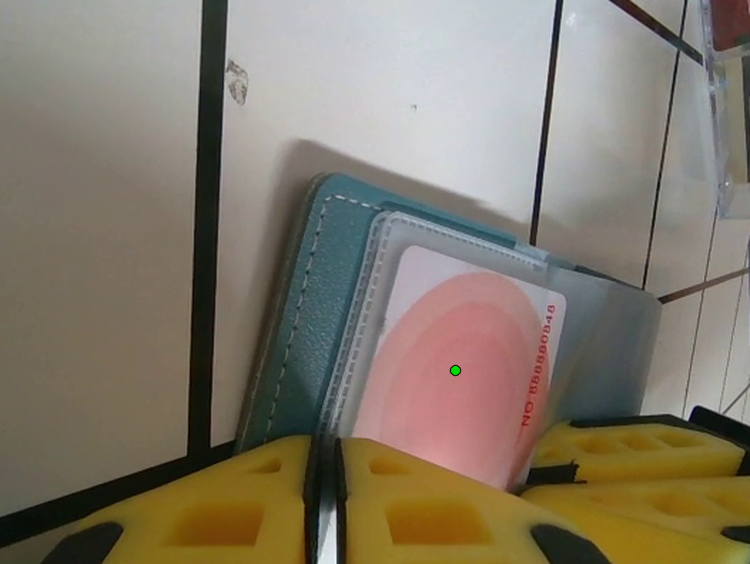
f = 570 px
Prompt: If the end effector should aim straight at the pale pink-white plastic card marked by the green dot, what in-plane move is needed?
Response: right by 1 in, up by 0 in

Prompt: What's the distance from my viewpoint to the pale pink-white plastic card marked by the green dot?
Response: 4 in

